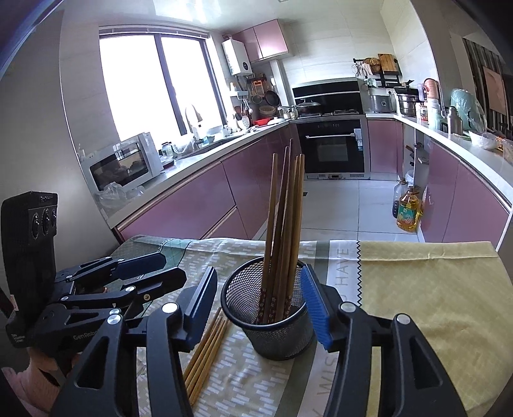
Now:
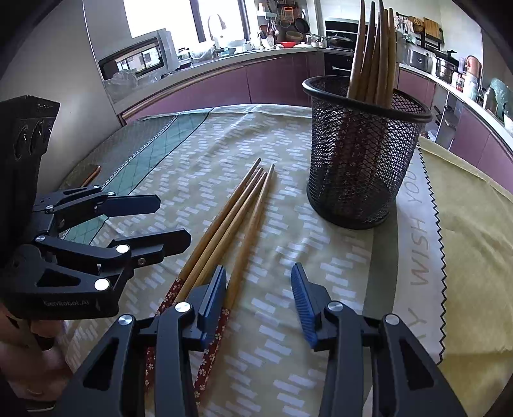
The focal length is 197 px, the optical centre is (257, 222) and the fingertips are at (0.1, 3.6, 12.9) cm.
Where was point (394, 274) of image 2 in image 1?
[303, 389]
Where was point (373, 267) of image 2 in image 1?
[288, 385]
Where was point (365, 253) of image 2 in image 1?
[284, 376]
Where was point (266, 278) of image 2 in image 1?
[223, 391]
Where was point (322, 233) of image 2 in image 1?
[256, 365]
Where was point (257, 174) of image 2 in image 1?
[218, 321]
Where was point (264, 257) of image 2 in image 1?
[222, 380]
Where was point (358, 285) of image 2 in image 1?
[276, 397]
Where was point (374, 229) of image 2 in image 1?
[295, 358]
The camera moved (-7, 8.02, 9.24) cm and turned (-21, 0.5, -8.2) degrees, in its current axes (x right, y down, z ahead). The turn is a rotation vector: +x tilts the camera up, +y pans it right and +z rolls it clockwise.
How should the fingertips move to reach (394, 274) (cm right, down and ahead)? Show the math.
In image 1: (303, 389)
Lens distortion: too large to triangulate
Depth ≈ 11.1 cm
Right of the camera ≈ 9.6 cm
Down from the camera ≈ 3.7 cm
Offset = (right, down, depth) − fingertips = (9.6, 3.7, 11.1) − (0.1, 3.6, 12.9) = (9.5, 0.1, -1.8) cm
Between the fingers? no
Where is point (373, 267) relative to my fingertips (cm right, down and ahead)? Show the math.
In image 1: (288, 385)
Lens distortion: too large to triangulate
Depth ≈ 11.8 cm
Right of the camera ≈ 8.0 cm
Down from the camera ≈ 3.1 cm
Offset = (right, down, depth) − fingertips = (8.0, 3.1, 11.8) − (0.1, 3.6, 12.9) = (7.9, -0.5, -1.1) cm
Between the fingers? no
